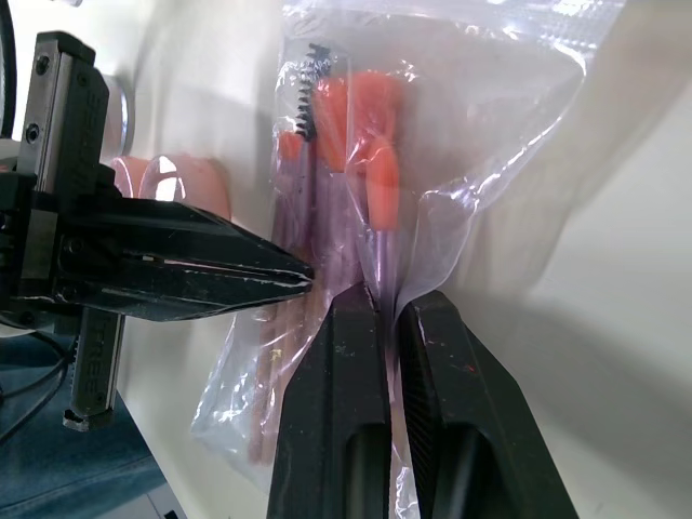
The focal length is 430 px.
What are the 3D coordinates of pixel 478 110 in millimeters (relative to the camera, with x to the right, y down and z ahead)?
(26, -29, 86)

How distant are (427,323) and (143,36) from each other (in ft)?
0.73

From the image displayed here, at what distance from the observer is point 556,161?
3.06 inches

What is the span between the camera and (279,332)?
124 mm

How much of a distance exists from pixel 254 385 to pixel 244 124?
9.0 cm

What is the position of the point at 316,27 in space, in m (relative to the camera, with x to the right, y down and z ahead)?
(-0.008, -0.061, 0.115)

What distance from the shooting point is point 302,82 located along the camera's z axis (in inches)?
4.53

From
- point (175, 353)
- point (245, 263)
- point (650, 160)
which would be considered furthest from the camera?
point (175, 353)

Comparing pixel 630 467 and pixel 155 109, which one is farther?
pixel 155 109

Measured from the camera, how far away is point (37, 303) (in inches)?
4.93

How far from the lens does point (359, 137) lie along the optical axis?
97 millimetres

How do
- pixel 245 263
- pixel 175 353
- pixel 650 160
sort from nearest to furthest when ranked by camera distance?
pixel 650 160 → pixel 245 263 → pixel 175 353

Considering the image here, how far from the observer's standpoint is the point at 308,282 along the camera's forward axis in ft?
0.35

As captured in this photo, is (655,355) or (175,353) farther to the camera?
(175,353)

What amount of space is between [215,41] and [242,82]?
29mm

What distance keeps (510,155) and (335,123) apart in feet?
0.14

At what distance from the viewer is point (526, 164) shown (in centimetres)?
8.1

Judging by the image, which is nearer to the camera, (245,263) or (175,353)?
(245,263)

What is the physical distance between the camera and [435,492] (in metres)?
0.07

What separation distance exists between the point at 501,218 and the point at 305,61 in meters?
0.07

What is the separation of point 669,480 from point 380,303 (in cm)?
5.7

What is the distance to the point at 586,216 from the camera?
0.07 m

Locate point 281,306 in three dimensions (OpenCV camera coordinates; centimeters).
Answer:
(-1.9, 1.5, 12.3)
